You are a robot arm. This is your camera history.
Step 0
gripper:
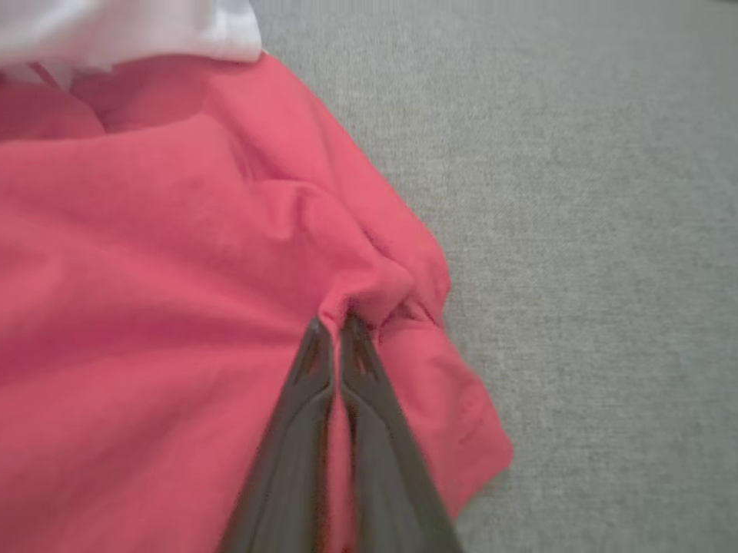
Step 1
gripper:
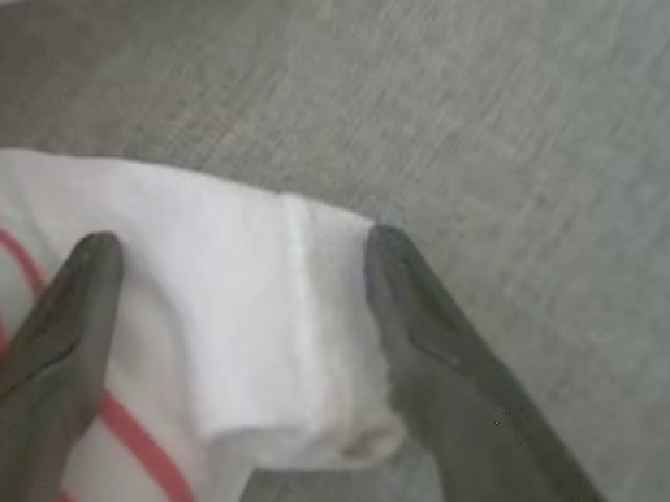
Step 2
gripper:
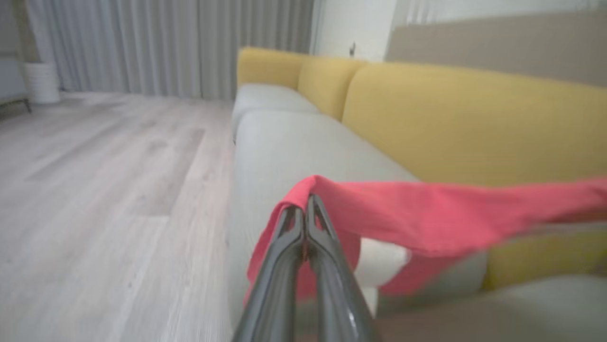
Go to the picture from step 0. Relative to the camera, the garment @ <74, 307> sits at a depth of eight centimetres.
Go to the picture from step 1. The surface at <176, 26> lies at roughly eleven centimetres from the camera.
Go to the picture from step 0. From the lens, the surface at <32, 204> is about nine centimetres away.
